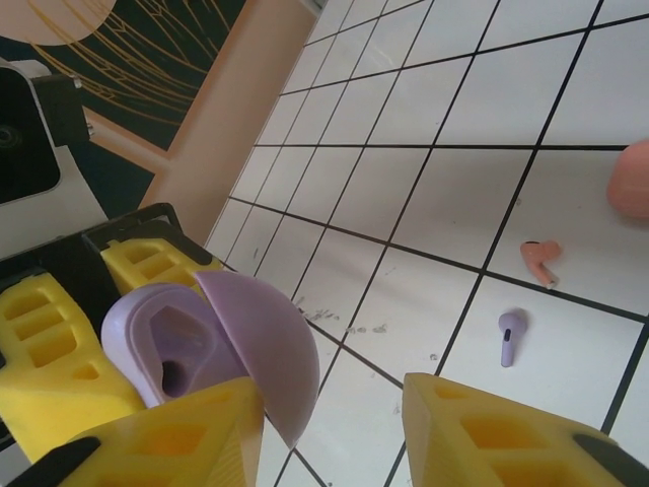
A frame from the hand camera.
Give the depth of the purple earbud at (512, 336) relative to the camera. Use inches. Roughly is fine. roughly 9 in
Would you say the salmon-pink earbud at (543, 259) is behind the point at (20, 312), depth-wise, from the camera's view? yes
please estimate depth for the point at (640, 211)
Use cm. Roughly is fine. roughly 22 cm
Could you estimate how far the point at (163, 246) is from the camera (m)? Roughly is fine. roughly 0.14 m
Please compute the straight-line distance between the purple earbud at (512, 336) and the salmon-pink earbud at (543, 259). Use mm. roughly 52 mm
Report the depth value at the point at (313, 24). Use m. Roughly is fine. roughly 0.72 m
